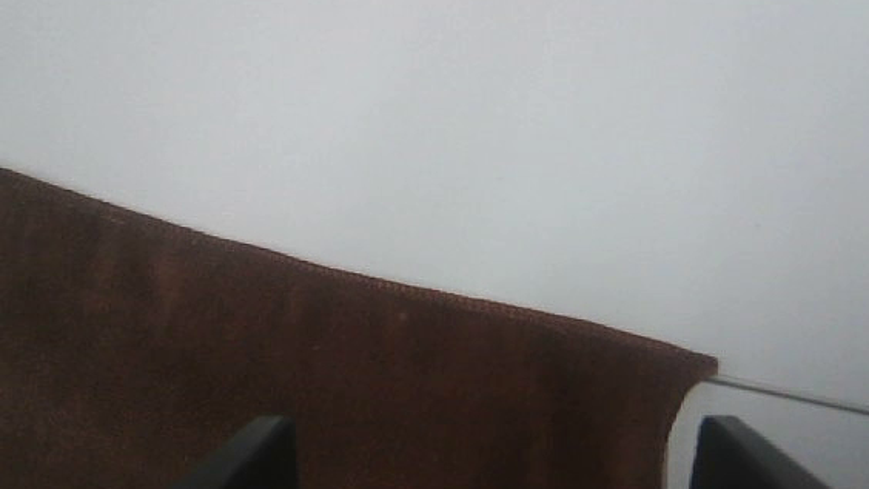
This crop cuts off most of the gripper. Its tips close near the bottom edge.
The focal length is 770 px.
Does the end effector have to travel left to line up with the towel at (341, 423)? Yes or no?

yes

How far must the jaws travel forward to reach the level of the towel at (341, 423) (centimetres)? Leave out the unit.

9

